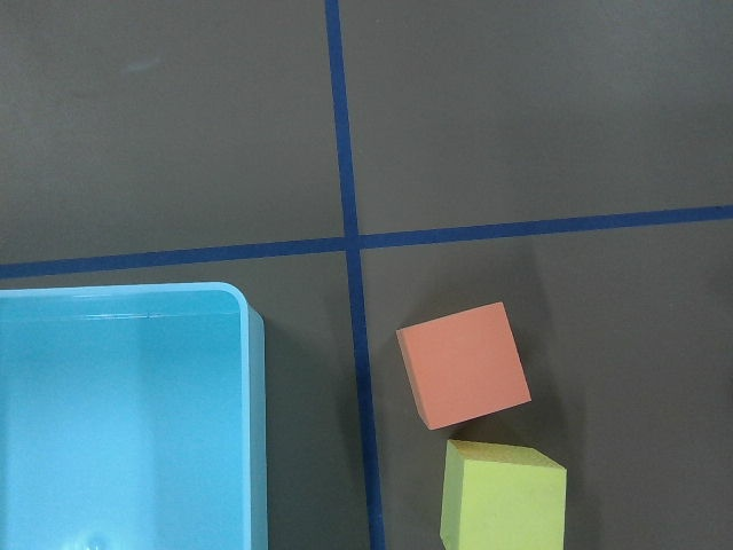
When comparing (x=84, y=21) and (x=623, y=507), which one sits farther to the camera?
(x=84, y=21)

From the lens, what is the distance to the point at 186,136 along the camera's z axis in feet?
1.256

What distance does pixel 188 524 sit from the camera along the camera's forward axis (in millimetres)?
354

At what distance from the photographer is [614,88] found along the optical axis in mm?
392

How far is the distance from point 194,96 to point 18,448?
0.271 metres

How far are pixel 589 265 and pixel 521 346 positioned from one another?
76 mm

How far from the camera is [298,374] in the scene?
1.205 ft

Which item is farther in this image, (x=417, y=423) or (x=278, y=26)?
(x=278, y=26)

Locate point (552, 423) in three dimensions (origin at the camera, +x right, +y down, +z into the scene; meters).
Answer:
(0.128, 0.100, 0.367)

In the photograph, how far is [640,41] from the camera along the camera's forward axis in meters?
0.396

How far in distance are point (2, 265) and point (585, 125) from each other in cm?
42.7

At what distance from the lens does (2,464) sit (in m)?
0.355

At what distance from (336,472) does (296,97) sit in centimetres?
26.6

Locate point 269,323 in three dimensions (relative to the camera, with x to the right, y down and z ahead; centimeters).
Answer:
(-6.8, 3.2, 37.0)

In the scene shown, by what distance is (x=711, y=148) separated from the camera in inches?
15.30

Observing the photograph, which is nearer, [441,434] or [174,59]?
[441,434]

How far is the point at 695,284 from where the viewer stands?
37.8 cm

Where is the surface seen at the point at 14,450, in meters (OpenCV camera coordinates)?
(-0.237, 0.116, 0.356)

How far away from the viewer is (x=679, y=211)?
0.384 metres

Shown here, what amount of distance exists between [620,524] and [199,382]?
302 millimetres

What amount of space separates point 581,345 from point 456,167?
15.3 centimetres
